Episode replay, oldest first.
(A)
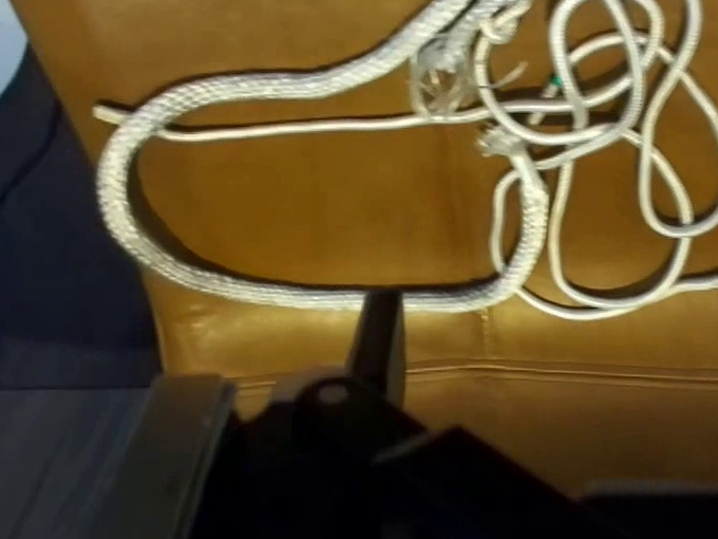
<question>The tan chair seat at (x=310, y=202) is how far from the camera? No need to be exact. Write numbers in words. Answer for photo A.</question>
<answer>Eighteen inches.</answer>
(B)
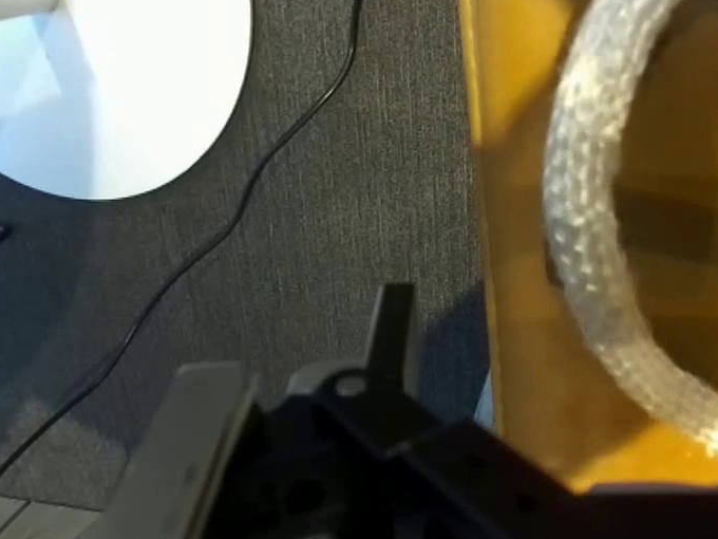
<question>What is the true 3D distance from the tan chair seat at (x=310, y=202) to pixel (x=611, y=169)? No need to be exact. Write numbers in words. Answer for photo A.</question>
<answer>Seven inches.</answer>
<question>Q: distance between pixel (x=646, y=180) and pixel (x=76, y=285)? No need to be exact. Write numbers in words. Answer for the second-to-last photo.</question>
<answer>Fifty-three inches.</answer>
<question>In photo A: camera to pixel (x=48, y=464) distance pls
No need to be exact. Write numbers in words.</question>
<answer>Sixty-three inches.</answer>
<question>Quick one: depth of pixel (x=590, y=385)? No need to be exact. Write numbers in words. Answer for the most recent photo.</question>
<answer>Eight inches.</answer>
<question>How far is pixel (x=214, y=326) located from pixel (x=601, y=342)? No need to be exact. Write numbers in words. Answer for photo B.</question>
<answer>Forty-four inches.</answer>
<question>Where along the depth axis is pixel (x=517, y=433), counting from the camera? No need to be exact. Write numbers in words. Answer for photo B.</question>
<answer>Nine inches.</answer>
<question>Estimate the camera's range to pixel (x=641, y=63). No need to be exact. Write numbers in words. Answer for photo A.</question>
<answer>Fourteen inches.</answer>
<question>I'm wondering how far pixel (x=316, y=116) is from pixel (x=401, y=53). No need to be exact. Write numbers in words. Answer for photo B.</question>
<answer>Six inches.</answer>
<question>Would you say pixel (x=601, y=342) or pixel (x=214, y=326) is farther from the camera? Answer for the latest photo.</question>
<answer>Pixel (x=214, y=326).</answer>
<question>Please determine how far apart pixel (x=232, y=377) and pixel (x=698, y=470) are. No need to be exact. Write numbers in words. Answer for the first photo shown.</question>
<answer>Twelve inches.</answer>
